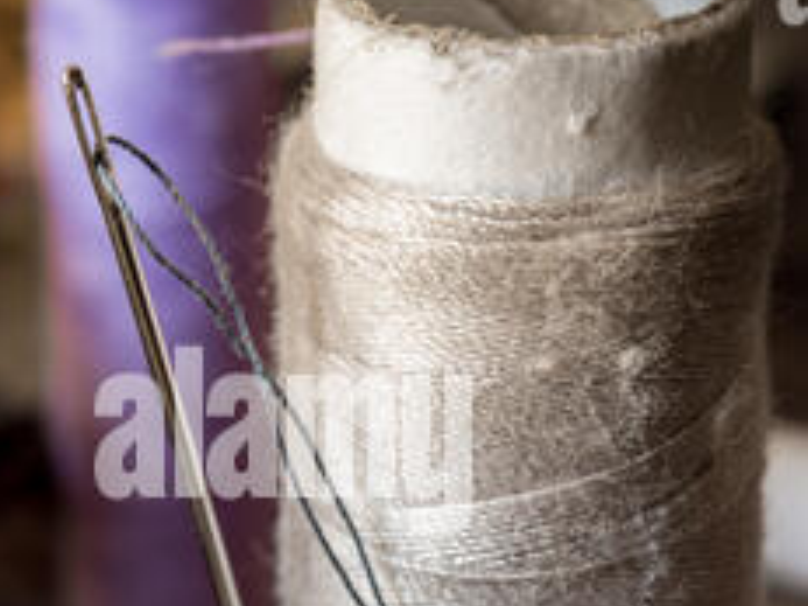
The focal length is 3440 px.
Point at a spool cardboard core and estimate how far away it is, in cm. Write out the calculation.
Pixel: (529, 68)
Edges: (316, 68), (746, 68)
Apparent span = 746 - 316 = 430 px
Physical span ≈ 1.9 cm
Distance from the camera = focal length * physical span / apparent span = 3440 * 1.9 / 430 = 15.2 cm
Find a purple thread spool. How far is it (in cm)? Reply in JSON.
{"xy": [208, 120], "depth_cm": 21.4}
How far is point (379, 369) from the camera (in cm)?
15.9
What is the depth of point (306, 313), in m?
0.163
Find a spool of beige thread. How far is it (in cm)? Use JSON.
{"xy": [536, 565], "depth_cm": 15.9}
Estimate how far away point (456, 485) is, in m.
0.158
